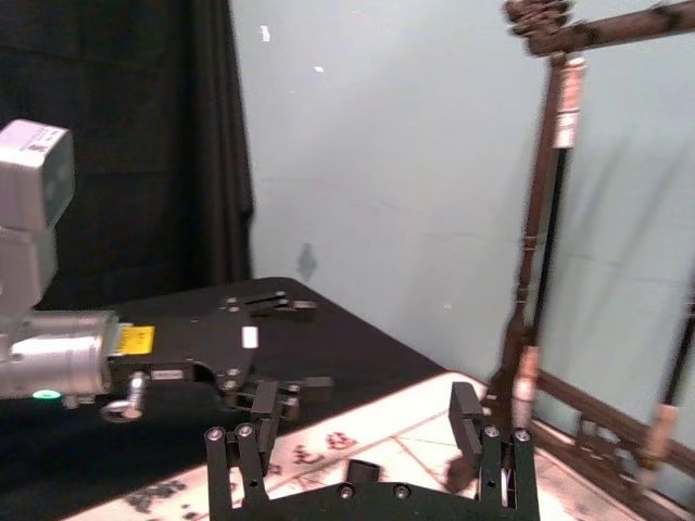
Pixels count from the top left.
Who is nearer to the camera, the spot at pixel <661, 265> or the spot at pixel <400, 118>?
the spot at pixel <661, 265>
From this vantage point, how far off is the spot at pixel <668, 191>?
31.8 cm
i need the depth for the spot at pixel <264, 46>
80.2 cm
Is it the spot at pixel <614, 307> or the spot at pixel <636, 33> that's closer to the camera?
the spot at pixel <636, 33>
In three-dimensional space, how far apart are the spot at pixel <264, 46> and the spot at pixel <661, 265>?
74.1 cm
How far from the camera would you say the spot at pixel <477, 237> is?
47.9 cm
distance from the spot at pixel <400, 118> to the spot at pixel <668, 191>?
31.4 cm
